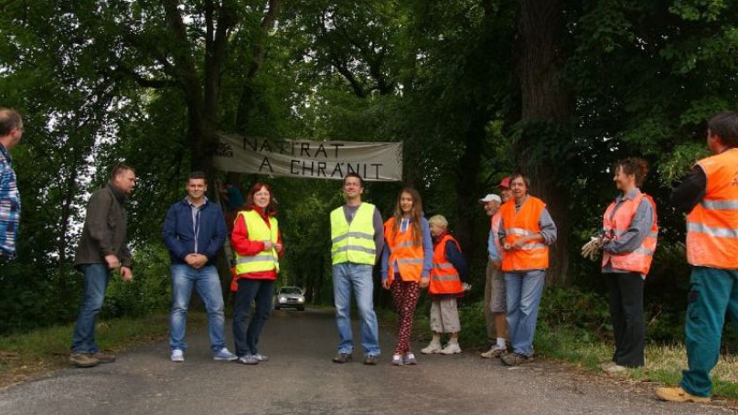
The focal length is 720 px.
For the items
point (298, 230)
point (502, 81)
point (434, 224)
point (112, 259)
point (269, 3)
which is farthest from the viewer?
point (298, 230)

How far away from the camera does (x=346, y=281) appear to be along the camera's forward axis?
7.90 meters

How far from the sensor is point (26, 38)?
14119mm

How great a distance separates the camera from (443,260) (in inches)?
367

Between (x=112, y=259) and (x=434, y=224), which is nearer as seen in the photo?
(x=112, y=259)

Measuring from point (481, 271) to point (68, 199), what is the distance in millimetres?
13885

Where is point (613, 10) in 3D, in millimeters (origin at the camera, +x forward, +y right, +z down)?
(9792, 3370, -2720)

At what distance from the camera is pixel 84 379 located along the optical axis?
6.11 metres

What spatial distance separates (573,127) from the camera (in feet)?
35.9

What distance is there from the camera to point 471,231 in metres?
20.5

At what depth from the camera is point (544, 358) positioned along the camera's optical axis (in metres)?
8.04

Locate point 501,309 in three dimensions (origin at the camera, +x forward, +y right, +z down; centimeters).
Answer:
(868, 160, 123)

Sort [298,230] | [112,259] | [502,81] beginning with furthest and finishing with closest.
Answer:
1. [298,230]
2. [502,81]
3. [112,259]

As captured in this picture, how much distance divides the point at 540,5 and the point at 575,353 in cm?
600

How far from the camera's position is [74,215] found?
15471mm

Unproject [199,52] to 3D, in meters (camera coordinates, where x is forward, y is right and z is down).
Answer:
(17.86, -4.20, -3.85)

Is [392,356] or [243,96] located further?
[243,96]

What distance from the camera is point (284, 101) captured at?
2428cm

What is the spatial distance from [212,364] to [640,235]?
4.42 meters

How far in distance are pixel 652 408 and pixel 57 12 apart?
12208mm

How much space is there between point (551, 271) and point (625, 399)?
557 centimetres

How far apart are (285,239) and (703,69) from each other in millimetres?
29266

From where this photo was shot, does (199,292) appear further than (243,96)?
No
